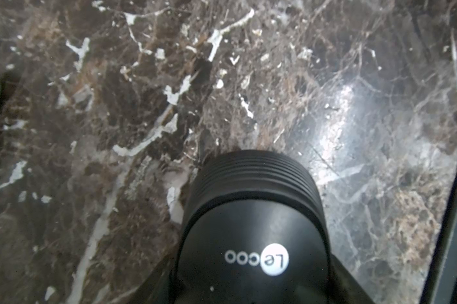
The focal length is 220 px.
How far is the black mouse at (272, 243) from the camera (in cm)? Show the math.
Real size ≈ 5.2 cm
Edges: (179, 243), (328, 243)
Size in the image = 328 − 179 = 149 px
Distance = focal length × real size ÷ size in the image = 220 × 5.2 ÷ 149 = 7.7 cm
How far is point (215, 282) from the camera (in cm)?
7.0
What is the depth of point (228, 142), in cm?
10.1
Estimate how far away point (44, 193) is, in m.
0.097
